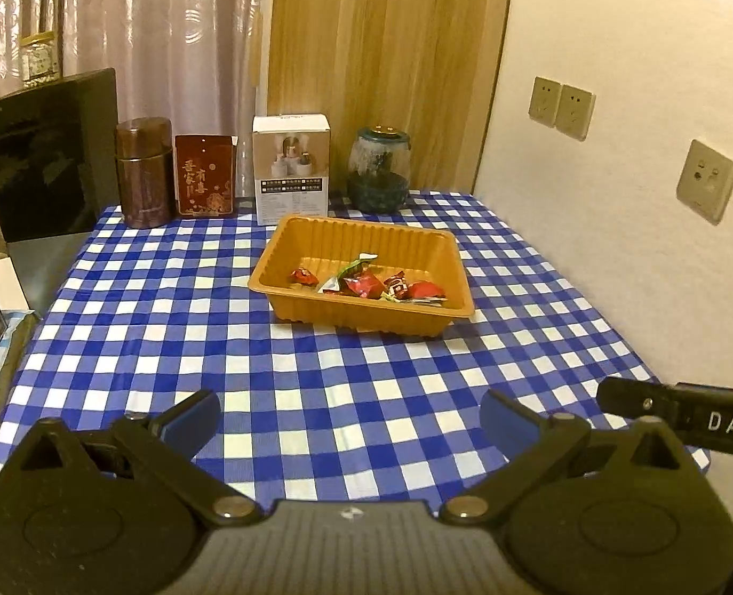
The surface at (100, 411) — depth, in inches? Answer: 13.5
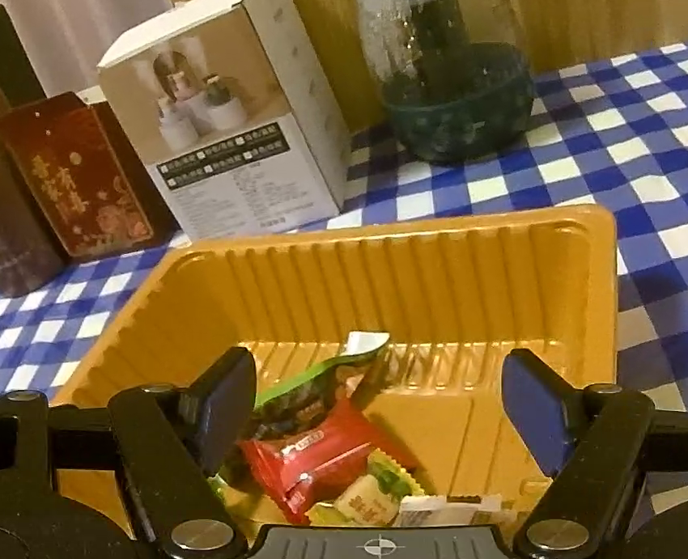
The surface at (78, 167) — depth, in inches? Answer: 19.6
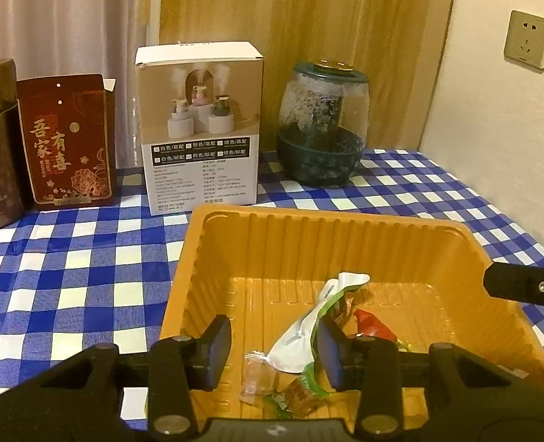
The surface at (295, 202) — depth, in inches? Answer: 18.1
